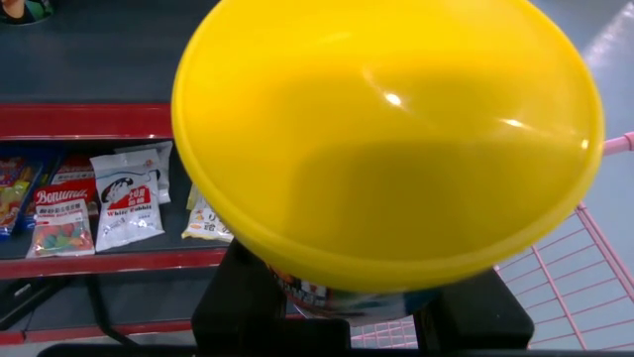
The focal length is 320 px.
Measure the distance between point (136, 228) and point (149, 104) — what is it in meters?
0.438

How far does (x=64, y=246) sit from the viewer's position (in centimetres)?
68.5

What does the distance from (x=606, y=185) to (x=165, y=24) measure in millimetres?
1934

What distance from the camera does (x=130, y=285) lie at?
1050mm

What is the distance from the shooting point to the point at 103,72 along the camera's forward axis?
1.277 ft

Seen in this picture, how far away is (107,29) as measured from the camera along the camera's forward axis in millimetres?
447

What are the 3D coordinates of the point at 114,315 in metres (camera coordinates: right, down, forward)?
(-0.618, 0.407, 1.007)

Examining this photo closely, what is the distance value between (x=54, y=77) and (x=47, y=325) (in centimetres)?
96.1

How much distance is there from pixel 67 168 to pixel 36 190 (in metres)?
0.079

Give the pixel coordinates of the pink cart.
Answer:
(575,278)

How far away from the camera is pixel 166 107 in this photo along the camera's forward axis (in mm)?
365

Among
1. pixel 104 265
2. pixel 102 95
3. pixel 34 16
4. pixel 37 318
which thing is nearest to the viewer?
pixel 102 95

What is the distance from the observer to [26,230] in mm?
702

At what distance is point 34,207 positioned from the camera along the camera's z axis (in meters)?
0.716

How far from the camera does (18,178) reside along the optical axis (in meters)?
0.739

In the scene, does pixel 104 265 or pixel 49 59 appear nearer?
pixel 49 59

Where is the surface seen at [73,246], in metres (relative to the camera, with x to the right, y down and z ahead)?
(-0.507, 0.132, 0.687)
